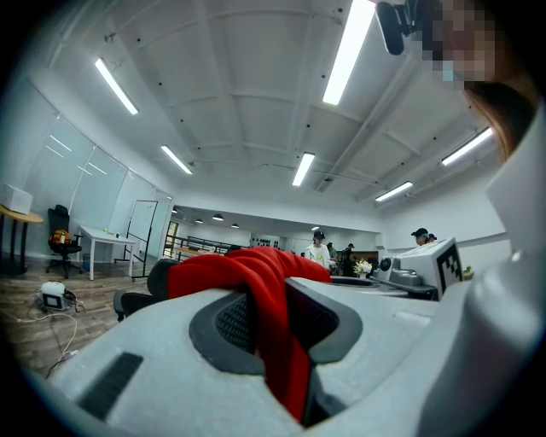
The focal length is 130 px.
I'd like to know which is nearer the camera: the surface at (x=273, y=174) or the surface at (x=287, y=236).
the surface at (x=273, y=174)

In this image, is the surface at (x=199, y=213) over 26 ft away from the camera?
no

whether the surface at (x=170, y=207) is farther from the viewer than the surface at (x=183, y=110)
yes

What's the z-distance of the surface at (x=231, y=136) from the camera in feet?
10.1 ft

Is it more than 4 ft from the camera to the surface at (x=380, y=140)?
yes

